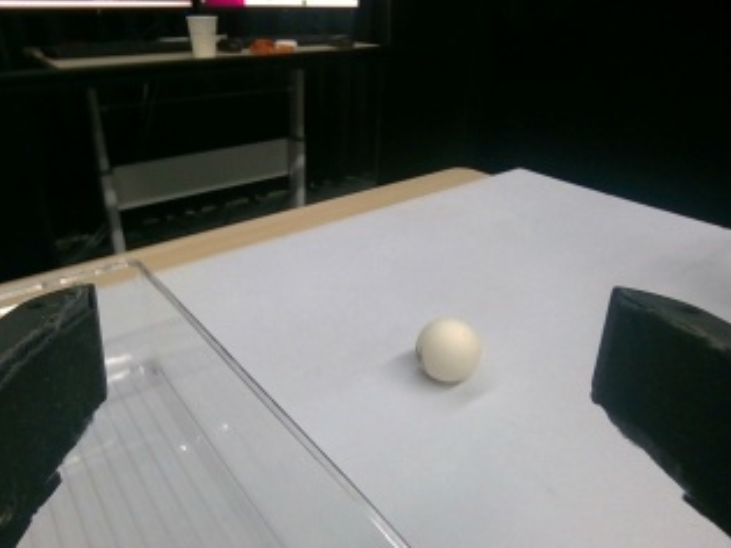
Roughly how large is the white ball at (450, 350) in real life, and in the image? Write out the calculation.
True size ≈ 3.9 cm
Endpoints: (416, 350), (481, 350)
Size in pixels = 481 − 416 = 65 px
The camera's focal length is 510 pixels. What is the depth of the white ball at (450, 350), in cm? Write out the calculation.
Distance = focal length × true size / size in pixels = 510 × 3.9 / 65 = 30.6 cm
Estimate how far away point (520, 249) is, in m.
0.495
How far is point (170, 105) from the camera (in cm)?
174.3
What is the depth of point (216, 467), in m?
0.268
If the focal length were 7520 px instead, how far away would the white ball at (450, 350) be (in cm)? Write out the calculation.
Distance = focal length × true size / size in pixels = 7520 × 3.9 / 65 = 451.2 cm
